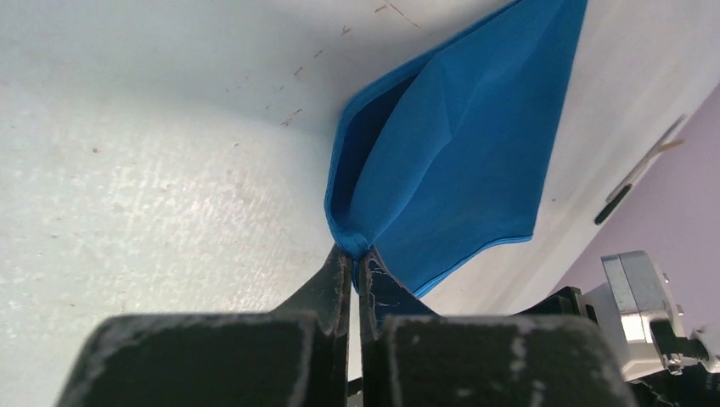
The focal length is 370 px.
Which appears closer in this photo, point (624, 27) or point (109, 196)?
point (109, 196)

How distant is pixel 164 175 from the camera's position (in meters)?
0.14

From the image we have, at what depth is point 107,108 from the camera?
0.12 metres

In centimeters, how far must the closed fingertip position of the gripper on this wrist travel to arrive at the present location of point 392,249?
12.8

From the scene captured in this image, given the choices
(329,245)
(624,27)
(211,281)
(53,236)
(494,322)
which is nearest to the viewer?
(494,322)

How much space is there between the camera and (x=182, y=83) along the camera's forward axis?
129mm

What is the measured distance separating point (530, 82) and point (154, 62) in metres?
0.24

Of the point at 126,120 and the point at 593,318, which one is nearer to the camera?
the point at 126,120

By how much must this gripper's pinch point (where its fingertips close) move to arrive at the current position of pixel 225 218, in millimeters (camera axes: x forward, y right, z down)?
(23, -63, -11)

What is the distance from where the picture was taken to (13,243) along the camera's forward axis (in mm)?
125

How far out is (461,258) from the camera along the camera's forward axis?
0.35 metres

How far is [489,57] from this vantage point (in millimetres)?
210

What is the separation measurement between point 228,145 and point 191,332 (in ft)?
0.43

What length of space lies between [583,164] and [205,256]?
434 millimetres

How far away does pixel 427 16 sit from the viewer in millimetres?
176

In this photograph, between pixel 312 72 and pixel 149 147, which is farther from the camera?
pixel 312 72

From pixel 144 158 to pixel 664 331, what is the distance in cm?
25.8

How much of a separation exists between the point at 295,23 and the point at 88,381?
13.9 centimetres

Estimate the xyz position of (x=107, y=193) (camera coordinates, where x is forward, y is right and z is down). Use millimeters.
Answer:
(135, -95, -4)

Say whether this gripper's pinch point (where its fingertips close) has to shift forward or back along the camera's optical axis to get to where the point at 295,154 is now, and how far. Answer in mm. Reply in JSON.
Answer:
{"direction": "forward", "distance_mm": 27}

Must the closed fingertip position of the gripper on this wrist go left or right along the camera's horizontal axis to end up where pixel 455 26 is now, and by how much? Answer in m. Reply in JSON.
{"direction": "right", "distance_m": 0.051}

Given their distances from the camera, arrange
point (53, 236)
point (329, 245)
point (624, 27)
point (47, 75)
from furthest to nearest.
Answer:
point (624, 27), point (329, 245), point (53, 236), point (47, 75)

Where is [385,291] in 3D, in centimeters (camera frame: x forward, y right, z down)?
(9.0, 0.6, 2.1)

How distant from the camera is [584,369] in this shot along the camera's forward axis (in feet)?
0.10

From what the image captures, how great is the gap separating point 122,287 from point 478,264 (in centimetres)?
34.9

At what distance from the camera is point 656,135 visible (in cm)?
56.4

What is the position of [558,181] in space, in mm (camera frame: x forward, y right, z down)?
(414, 224, -27)
